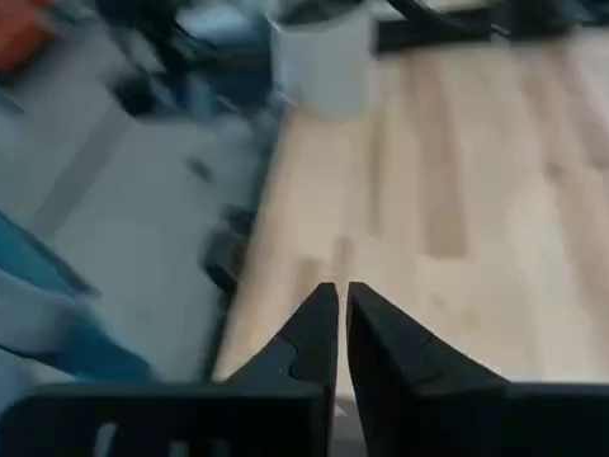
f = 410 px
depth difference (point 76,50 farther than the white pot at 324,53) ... 267 cm
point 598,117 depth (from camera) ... 50 cm
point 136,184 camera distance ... 189 cm
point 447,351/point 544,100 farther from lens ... point 544,100
